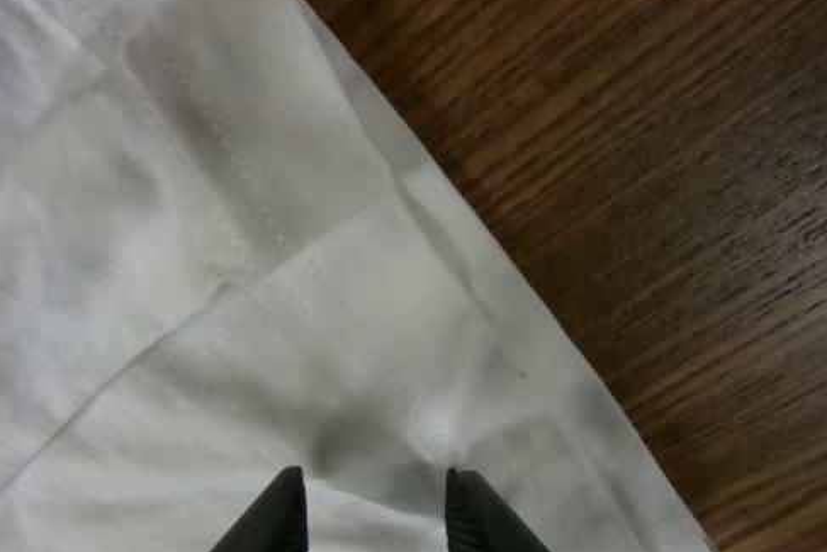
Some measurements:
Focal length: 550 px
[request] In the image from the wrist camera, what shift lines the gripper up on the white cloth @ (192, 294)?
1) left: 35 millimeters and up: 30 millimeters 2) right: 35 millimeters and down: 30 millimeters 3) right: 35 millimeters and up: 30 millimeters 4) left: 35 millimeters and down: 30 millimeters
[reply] 1)
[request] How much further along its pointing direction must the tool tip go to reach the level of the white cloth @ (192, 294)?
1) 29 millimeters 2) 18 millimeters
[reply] 2)
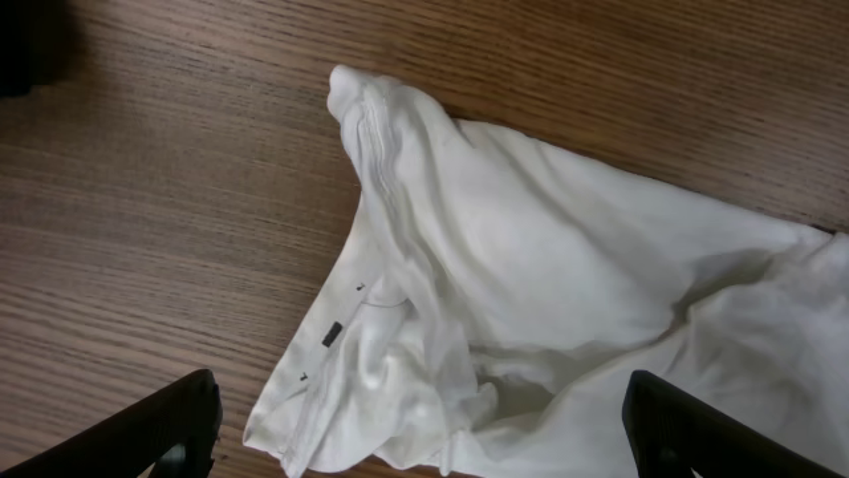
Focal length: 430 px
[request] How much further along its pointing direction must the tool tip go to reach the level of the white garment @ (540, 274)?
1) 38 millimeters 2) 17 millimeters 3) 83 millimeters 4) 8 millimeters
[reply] 3)
